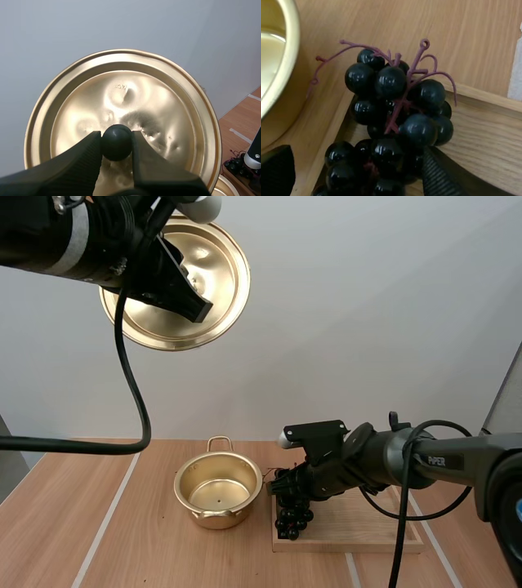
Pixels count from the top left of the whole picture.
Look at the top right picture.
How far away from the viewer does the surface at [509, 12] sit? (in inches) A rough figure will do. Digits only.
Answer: 9
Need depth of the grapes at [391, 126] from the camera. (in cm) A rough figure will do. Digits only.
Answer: 15
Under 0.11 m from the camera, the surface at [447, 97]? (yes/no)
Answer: No.
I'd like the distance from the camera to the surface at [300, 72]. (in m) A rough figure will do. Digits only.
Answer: 0.18
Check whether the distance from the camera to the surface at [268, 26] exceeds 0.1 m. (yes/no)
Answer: Yes.
